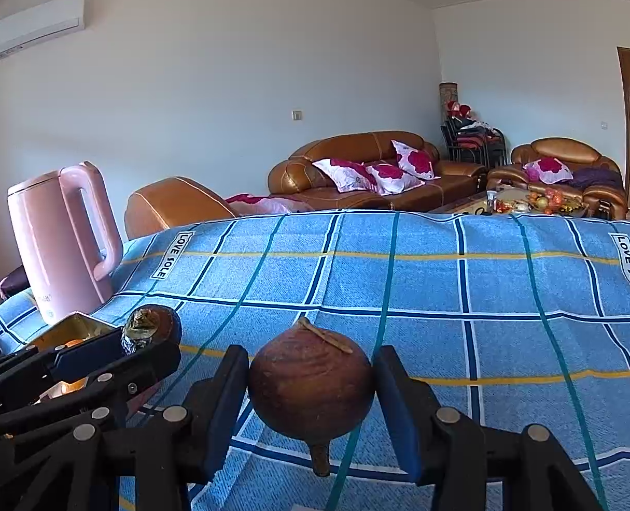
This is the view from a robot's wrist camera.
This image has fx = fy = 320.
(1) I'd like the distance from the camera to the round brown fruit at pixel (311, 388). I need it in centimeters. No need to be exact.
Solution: 9 centimeters
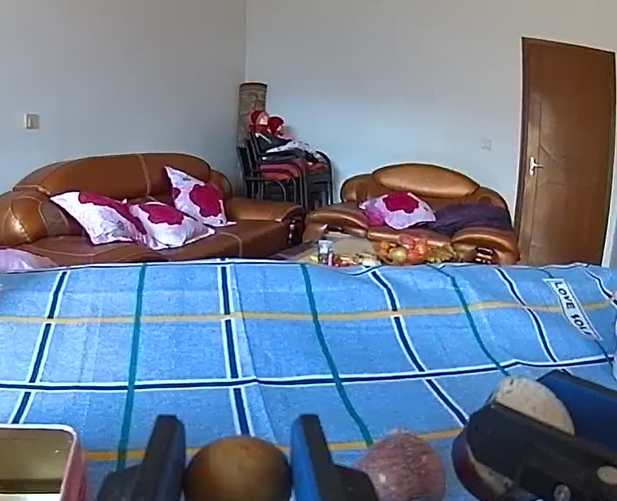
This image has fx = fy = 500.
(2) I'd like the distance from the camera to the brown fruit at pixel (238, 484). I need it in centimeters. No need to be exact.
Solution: 10 centimeters
